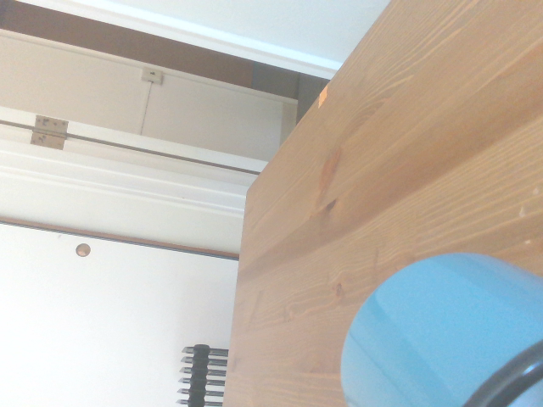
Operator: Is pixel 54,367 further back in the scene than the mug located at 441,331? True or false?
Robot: true
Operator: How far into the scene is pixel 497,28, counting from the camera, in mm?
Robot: 258
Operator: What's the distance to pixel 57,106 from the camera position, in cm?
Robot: 292.5
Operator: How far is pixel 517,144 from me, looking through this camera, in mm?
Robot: 230
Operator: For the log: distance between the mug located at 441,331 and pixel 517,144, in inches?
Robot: 5.3
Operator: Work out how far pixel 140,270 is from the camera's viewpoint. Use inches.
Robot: 90.8
